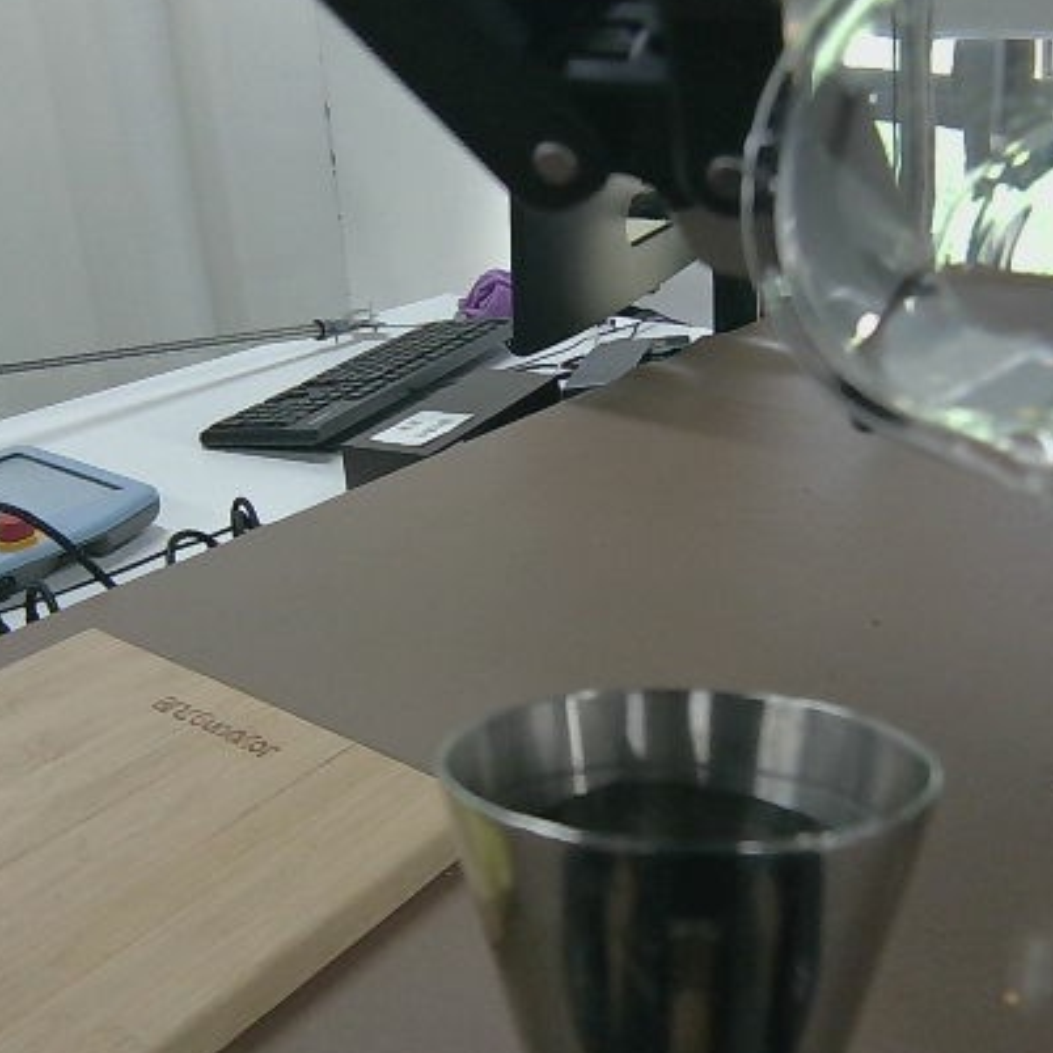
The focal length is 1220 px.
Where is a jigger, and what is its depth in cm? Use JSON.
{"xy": [687, 860], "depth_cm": 9.3}
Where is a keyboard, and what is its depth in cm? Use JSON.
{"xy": [320, 409], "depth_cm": 118.2}
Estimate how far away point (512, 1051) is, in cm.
34.3
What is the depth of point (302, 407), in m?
1.182
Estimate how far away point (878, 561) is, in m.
0.631
